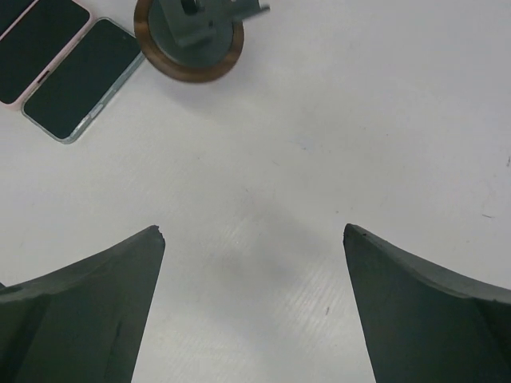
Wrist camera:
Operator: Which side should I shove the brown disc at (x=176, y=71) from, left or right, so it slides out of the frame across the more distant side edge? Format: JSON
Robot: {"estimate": "left"}
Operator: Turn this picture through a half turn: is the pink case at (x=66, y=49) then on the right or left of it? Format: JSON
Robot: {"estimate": "right"}
